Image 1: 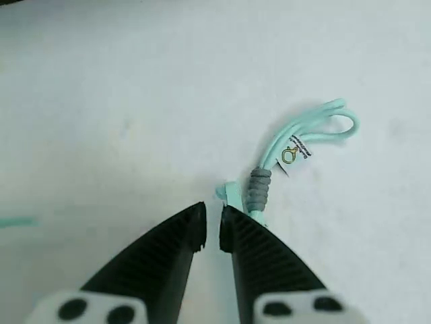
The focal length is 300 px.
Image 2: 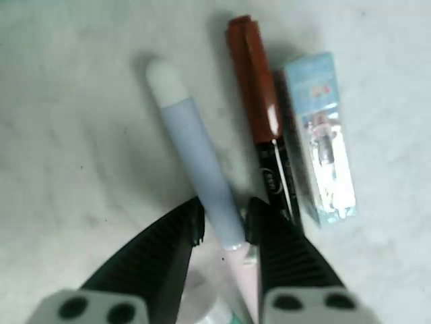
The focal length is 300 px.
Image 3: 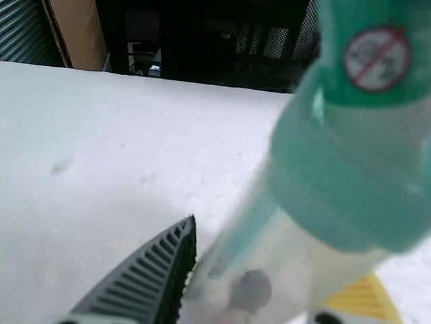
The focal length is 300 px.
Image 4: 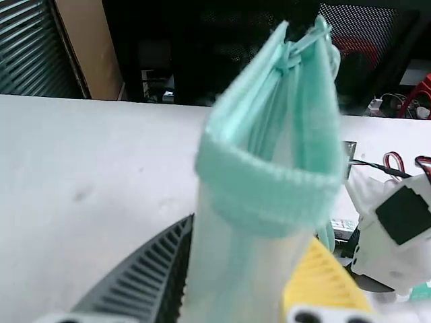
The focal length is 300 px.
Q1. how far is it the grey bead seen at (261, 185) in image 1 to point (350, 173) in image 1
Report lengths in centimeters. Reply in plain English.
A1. ~7.6cm

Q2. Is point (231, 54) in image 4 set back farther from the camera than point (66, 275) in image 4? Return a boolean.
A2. True

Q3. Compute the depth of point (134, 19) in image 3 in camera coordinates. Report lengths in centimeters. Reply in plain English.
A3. Around 139.4cm.

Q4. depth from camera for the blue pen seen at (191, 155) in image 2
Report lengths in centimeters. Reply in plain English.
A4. About 12.2cm.

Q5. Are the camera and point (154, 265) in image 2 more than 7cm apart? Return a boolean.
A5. True

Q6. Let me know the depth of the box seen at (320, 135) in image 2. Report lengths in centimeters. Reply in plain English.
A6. The box seen at (320, 135) in image 2 sits about 11.7cm away.

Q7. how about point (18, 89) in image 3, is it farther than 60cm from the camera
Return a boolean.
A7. False

